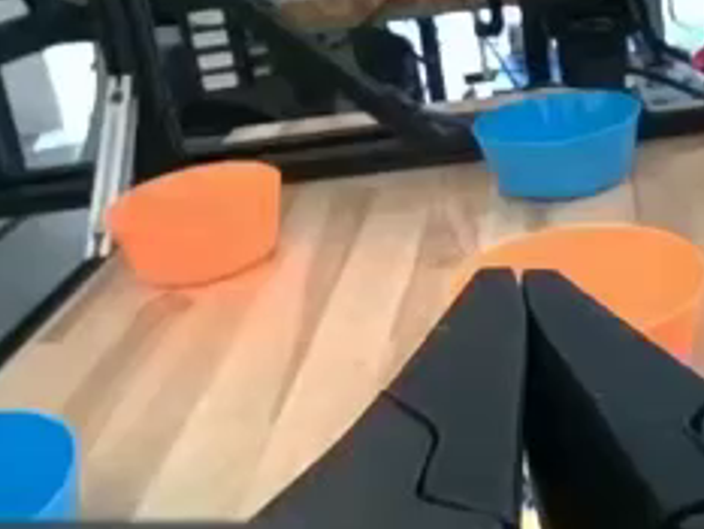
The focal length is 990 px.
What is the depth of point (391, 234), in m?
0.659
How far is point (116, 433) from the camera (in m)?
0.475
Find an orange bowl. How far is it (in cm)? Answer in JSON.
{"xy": [179, 252], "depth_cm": 61.8}
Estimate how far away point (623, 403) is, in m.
0.073
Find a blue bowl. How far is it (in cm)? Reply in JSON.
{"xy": [587, 143], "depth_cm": 64.2}
